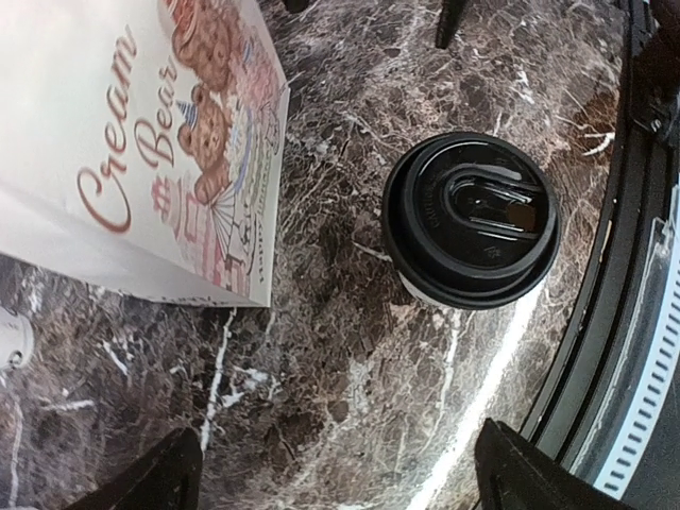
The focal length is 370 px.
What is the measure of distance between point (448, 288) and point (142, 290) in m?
0.193

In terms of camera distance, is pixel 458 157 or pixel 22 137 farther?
pixel 458 157

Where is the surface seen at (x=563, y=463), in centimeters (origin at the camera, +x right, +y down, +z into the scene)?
(17.9, 15.9, 20.9)

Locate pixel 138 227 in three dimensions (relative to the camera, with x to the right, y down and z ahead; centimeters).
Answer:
(-7.1, -1.1, 12.2)

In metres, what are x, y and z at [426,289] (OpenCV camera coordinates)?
(0.041, 0.014, 0.153)

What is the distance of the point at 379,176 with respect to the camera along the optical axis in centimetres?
29.0

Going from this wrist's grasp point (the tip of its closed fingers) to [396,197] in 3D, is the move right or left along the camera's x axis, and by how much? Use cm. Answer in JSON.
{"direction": "right", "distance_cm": 2.7}

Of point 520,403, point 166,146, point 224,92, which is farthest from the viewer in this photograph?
point 520,403

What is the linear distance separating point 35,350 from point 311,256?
32.0cm

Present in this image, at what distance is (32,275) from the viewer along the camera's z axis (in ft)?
1.049

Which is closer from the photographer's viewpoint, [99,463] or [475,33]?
[99,463]

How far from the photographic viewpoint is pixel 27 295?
314mm

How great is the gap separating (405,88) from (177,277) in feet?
0.863

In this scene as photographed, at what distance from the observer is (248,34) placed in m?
0.219

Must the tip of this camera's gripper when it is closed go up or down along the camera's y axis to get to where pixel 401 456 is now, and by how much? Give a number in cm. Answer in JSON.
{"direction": "down", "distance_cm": 8.9}

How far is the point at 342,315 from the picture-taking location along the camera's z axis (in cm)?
26.5

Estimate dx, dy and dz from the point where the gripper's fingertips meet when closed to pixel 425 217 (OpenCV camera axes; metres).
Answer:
(0.037, -0.071, 0.057)

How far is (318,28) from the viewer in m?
0.350

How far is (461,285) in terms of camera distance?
14.5 centimetres

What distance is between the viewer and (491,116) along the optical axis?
0.293 m

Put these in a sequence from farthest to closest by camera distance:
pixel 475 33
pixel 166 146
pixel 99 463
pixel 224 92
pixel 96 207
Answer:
pixel 475 33
pixel 99 463
pixel 224 92
pixel 166 146
pixel 96 207

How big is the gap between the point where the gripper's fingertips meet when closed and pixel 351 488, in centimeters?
17.9

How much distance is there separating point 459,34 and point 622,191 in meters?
0.230

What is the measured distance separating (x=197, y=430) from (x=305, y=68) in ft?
1.138

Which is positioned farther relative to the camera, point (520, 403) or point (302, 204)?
point (302, 204)

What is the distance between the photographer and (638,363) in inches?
8.49
